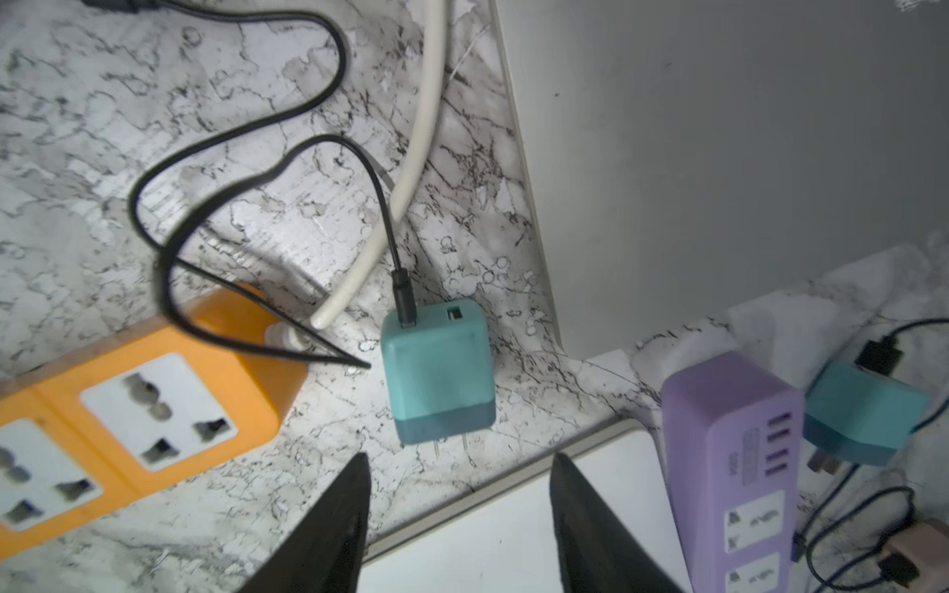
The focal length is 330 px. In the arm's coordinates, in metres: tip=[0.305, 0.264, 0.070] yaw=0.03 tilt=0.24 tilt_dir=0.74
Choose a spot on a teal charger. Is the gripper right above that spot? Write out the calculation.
Teal charger: pixel (436, 355)
Where the gripper would land: (449, 404)
Offset right in the picture ≈ -0.004 m
Offset up in the picture ≈ 0.019 m
Picture right, in the arm's axes = (cos(yaw), sin(yaw)) = (cos(0.03), sin(0.03)) = (1.000, 0.030)
Picture up, in the arm's axes = (-sin(yaw), cos(yaw)) = (-0.030, 1.000)
Move = offset right · picture right + offset up · picture up = -0.004 · (1.000, 0.030) + 0.019 · (-0.030, 1.000) = (-0.005, 0.019) m
Target = tip + move = (0.305, 0.264) + (-0.005, 0.019) = (0.300, 0.283) m
Distance to move = √((-0.005)² + 0.019²) = 0.01965 m
Lined up (within 0.02 m)? 0.01965 < 0.02, so yes
